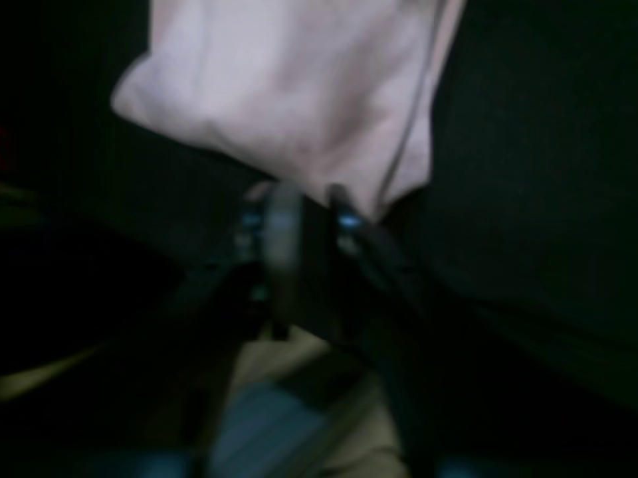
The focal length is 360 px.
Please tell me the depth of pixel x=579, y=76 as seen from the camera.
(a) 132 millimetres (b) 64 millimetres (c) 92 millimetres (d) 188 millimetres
a
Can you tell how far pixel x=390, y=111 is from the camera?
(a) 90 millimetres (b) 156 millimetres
b
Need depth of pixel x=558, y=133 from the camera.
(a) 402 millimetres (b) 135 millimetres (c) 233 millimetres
b
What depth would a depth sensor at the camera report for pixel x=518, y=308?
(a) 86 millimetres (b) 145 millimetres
b
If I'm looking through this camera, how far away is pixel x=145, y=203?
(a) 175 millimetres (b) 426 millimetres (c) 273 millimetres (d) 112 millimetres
c
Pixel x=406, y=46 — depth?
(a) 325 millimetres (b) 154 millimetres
b
